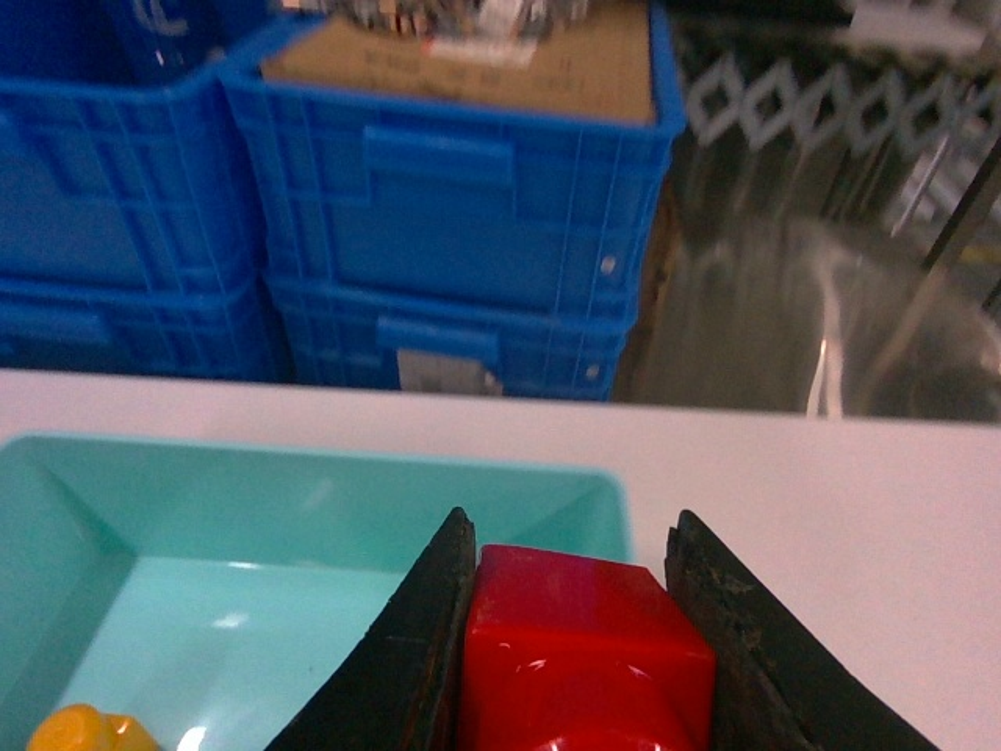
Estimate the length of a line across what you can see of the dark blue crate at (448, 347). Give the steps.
Real size ≈ 29.7 cm
Opposite edges: (284, 329), (616, 366)
Apparent size = √((616 - 284)² + (366 - 329)²) = 334 px
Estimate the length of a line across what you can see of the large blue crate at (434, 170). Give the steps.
Real size ≈ 30.1 cm
Opposite edges: (257, 179), (668, 160)
Apparent size = √((668 - 257)² + (179 - 160)²) = 411 px
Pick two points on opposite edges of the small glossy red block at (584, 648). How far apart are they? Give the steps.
Real size ≈ 3.1 cm
Opposite edges: (465, 648), (709, 648)
Apparent size = 709 - 465 = 244 px
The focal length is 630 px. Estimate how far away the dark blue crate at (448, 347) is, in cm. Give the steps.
Distance from the camera = focal length × real size / apparent size = 630 × 29.7 / 334 = 56.0 cm
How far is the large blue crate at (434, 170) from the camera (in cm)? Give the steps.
Distance from the camera = focal length × real size / apparent size = 630 × 30.1 / 411 = 46.1 cm
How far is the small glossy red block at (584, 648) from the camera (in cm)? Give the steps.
Distance from the camera = focal length × real size / apparent size = 630 × 3.1 / 244 = 8.0 cm
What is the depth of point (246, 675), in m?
0.333
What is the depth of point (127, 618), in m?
0.351
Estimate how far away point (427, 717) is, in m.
0.065
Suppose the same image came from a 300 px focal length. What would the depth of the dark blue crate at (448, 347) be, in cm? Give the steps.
Distance from the camera = focal length × real size / apparent size = 300 × 29.7 / 334 = 26.7 cm
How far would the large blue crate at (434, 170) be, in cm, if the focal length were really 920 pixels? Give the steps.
Distance from the camera = focal length × real size / apparent size = 920 × 30.1 / 411 = 67.4 cm
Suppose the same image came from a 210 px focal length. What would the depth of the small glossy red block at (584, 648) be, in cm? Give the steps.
Distance from the camera = focal length × real size / apparent size = 210 × 3.1 / 244 = 2.7 cm
